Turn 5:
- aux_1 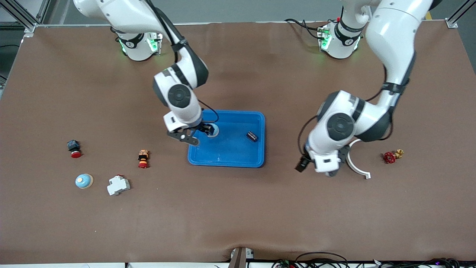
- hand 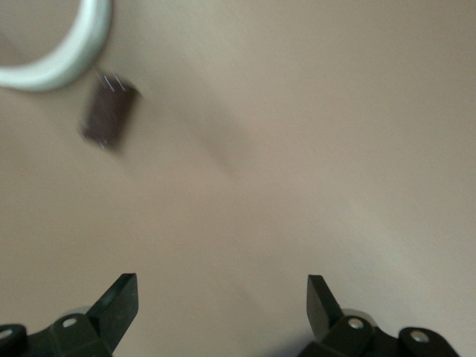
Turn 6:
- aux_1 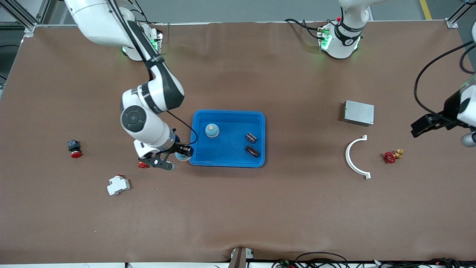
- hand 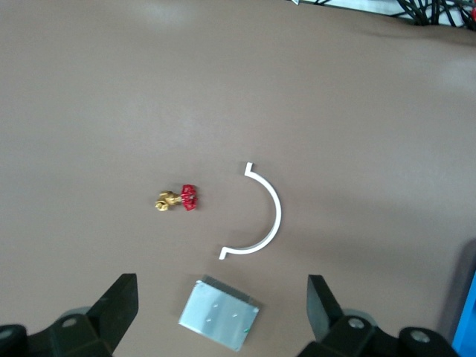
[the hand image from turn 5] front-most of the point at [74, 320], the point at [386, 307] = point at [74, 320]
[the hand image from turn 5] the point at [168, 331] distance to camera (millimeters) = 311
